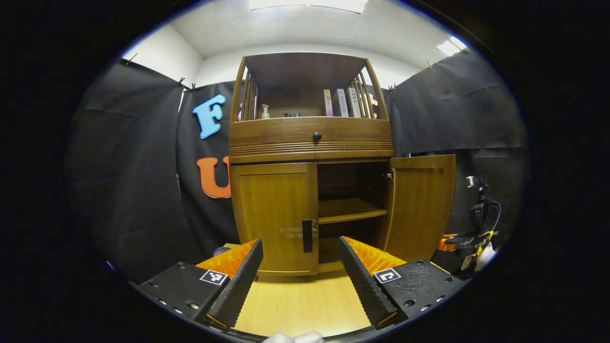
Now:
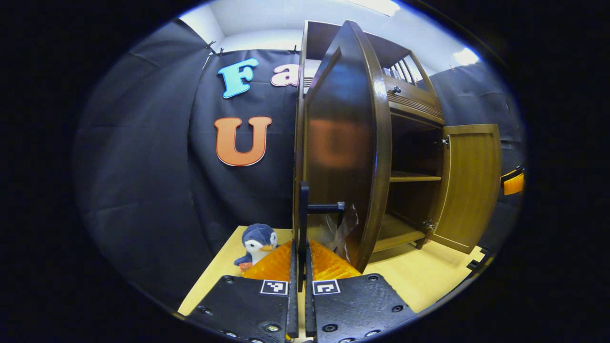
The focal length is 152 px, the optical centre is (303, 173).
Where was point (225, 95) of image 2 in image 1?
[201, 136]
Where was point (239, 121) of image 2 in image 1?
[215, 160]
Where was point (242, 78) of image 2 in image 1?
[213, 117]
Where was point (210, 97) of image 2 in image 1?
[190, 138]
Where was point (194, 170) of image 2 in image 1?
[187, 201]
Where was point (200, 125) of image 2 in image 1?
[185, 165]
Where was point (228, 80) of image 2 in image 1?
[202, 120]
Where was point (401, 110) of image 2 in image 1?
[322, 158]
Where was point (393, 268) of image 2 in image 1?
[336, 288]
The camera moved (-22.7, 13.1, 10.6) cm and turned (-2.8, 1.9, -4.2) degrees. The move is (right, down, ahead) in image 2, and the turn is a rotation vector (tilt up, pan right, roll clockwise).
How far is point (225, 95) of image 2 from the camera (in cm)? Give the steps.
Same point in image 1: (201, 136)
Lens distortion: too large to triangulate
Depth by eye ~ 66.7 cm
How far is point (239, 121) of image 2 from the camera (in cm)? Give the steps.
Same point in image 1: (215, 160)
Lens distortion: too large to triangulate
Depth by eye ~ 69.1 cm
